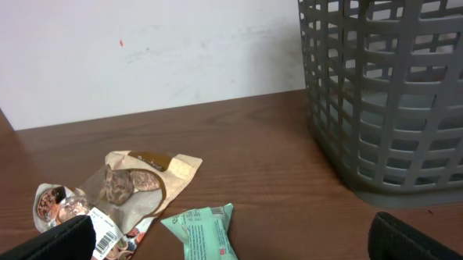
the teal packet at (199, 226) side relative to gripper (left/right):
left
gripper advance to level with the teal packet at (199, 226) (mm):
117
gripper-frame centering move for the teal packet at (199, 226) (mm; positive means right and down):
[-14, 114]
